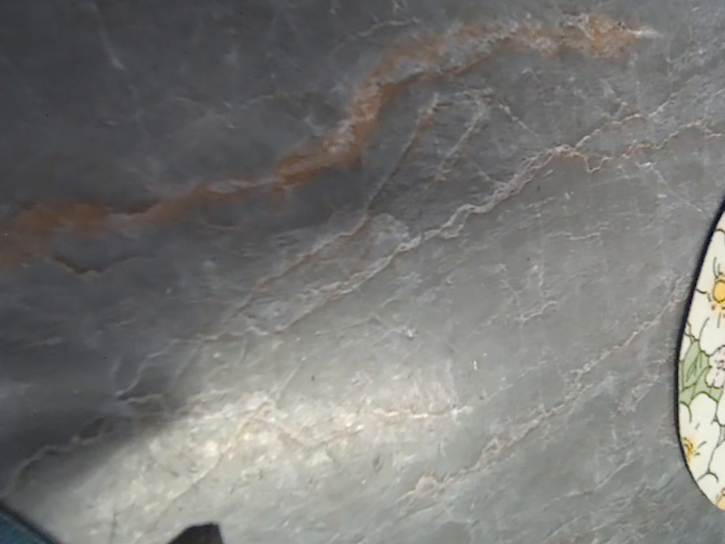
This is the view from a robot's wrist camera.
Operator: How far away does the point at (305, 260) sit from the point where this was shot, in m? Reply in plain English.
Robot: Close to 0.130 meters.
Operator: How far off is the point at (708, 391) from whoever took this picture, in m? Reply in plain English.
Robot: About 0.197 meters.
Operator: Between the point at (543, 249) and the point at (111, 254), what's the distance, in m? Reply in plain English.
Robot: They're about 0.106 meters apart.
Operator: Depth of the point at (543, 249) from the viewer, in m? Reply in plain English.
Robot: Around 0.154 meters.
Operator: need distance the point at (451, 375) to the point at (305, 260)
Measure in m. Reply in plain English.
Robot: 0.052 meters
Operator: Which is closer: the point at (451, 375), the point at (95, 214)? Reply in plain English.
Robot: The point at (95, 214) is in front.
Operator: Estimate depth: the point at (391, 6). Measure in m. Reply in plain English.
Robot: It's 0.123 meters away.
